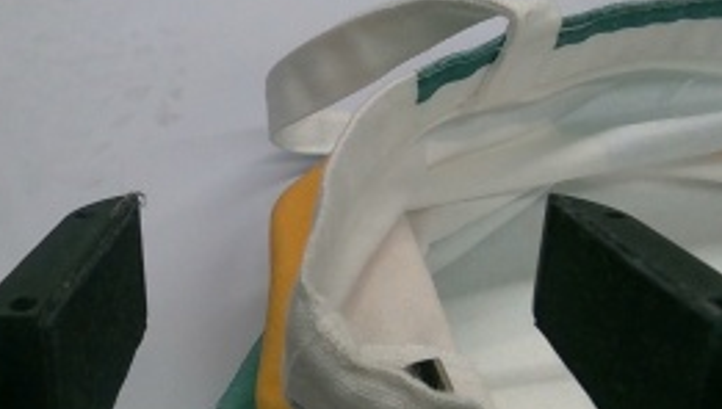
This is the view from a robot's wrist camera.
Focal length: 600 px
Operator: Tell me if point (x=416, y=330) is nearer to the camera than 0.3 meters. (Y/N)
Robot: Y
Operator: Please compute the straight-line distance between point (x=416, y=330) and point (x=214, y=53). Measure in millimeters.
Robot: ~241 millimeters
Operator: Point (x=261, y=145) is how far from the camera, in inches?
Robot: ~11.2 inches
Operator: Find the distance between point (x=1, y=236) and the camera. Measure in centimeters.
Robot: ~22.4 centimeters
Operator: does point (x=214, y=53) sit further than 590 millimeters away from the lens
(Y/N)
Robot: N
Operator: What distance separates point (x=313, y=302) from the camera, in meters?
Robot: ~0.098 meters
